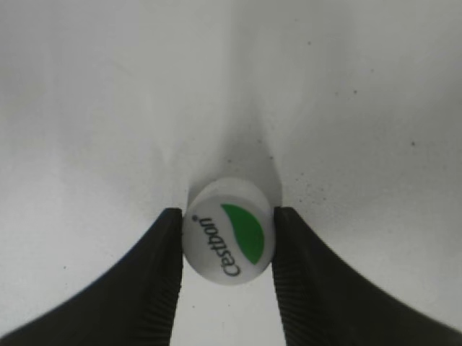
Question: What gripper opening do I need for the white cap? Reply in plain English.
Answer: 2.8 cm

